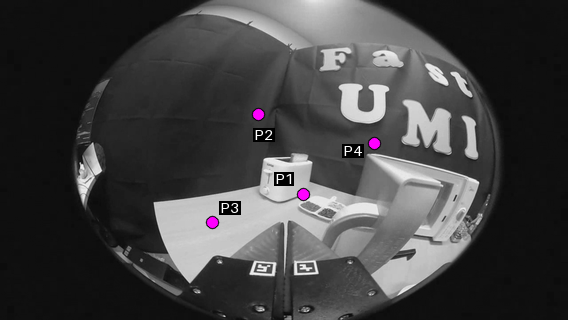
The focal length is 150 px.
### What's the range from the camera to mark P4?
678 millimeters

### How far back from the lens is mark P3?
332 millimeters

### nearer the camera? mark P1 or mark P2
mark P1

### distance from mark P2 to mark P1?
647 millimeters

